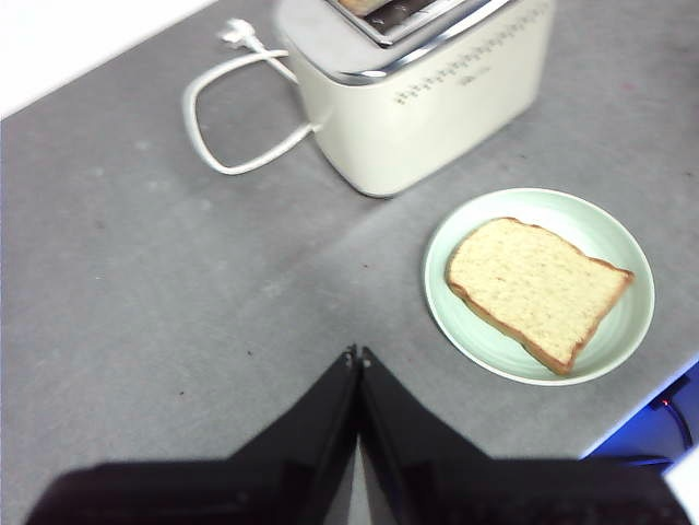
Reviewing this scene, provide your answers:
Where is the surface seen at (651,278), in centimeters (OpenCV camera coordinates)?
(26.3, 1.3, 44.6)

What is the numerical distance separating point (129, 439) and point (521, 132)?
520 millimetres

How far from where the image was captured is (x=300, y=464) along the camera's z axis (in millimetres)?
66

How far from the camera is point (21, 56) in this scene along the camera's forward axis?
67.8cm

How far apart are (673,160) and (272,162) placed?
0.44 meters

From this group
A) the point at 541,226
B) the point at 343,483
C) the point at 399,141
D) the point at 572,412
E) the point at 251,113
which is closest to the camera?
the point at 343,483

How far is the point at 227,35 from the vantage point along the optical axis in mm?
707

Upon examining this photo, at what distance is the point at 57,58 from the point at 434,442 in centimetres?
83.1

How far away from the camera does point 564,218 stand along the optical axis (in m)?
0.50

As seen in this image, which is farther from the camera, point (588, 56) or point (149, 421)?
point (588, 56)

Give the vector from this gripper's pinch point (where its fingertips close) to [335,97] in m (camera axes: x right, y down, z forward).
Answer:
(-0.018, -0.169, 0.293)

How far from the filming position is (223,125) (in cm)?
65.5

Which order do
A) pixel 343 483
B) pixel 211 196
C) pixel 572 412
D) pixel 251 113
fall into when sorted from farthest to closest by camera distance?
pixel 251 113 → pixel 211 196 → pixel 572 412 → pixel 343 483

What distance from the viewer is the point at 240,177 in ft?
1.99

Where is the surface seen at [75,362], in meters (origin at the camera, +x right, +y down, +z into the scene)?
(-0.293, 0.103, 0.519)

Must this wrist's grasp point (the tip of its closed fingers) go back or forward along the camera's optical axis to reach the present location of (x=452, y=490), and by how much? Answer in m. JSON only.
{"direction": "back", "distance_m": 0.080}

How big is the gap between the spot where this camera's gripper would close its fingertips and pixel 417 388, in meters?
0.34

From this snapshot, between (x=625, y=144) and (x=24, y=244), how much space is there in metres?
0.71

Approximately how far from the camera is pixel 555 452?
1.359 ft

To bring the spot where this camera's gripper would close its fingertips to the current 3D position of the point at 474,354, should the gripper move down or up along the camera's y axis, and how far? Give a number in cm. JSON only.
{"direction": "down", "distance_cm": 5.6}

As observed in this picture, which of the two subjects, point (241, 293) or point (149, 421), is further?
point (241, 293)

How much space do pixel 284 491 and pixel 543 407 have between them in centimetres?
42.5

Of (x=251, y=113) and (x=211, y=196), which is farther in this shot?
(x=251, y=113)

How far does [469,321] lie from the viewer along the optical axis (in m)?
0.47

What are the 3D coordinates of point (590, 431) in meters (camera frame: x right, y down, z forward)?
(0.195, 0.141, 0.417)

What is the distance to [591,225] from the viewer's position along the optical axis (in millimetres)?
488

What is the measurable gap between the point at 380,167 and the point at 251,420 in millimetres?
272
